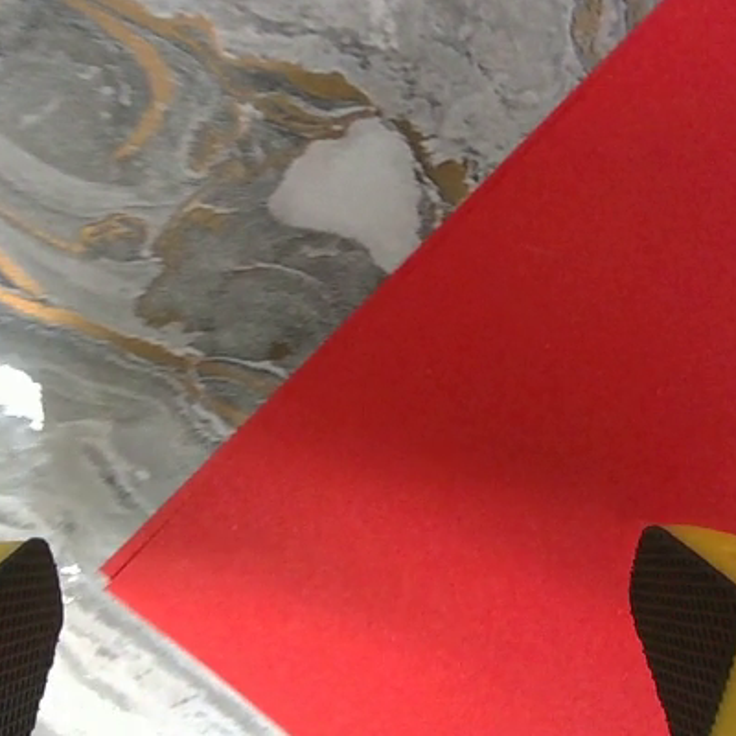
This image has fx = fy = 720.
Question: If I wanted my jaws lined up with the red sheet at (661, 326), how far would I slide sideways?
Answer: 0.044 metres right

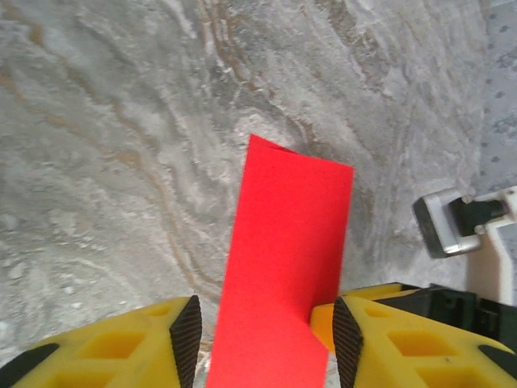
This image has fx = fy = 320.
Question: If I wanted my jaws lined up with the red paper at (286, 250), how far would I slide sideways?
Answer: 0.012 metres right

